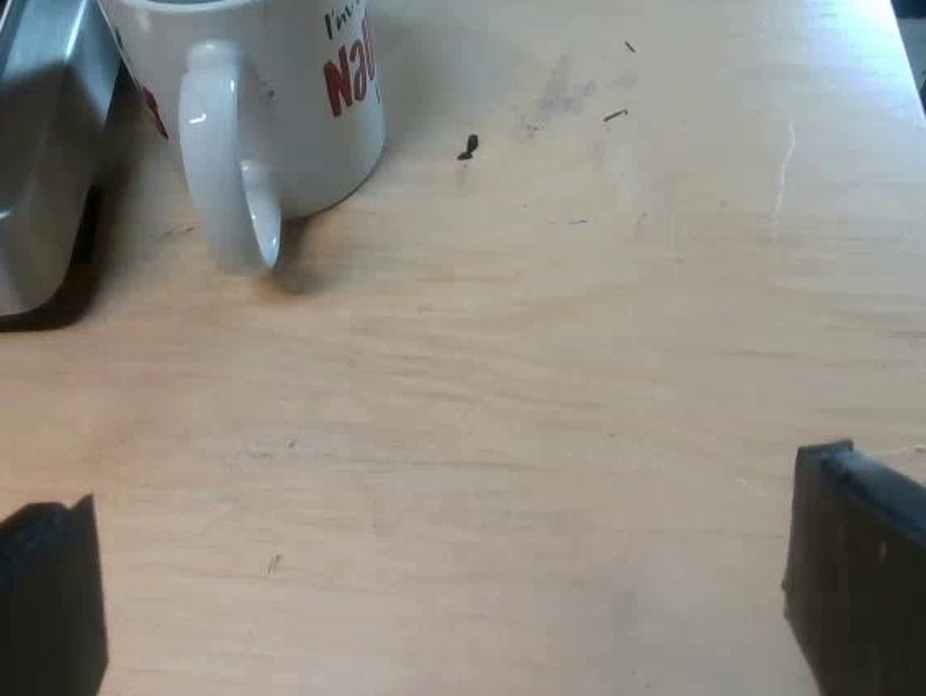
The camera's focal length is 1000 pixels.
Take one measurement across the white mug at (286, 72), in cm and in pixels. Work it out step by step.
True size ≈ 7.5 cm
Opposite edges: (146, 96), (375, 58)
Apparent size = sqrt((375 - 146)^2 + (96 - 58)^2) = 232 px
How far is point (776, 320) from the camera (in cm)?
31.7
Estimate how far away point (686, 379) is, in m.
0.309
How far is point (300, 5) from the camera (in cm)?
28.7
